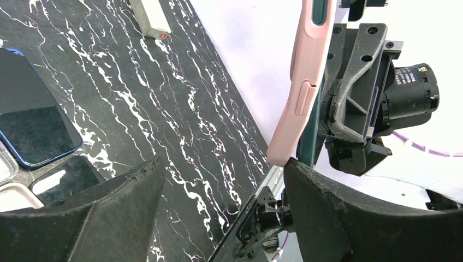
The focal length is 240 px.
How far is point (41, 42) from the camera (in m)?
0.32
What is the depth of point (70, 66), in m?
0.34
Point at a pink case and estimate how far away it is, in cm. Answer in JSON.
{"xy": [304, 82], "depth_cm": 10.2}
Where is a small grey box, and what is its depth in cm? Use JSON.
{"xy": [150, 19], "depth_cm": 47.9}
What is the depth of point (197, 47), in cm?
64.3
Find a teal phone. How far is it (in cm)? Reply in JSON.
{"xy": [313, 128], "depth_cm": 12.0}
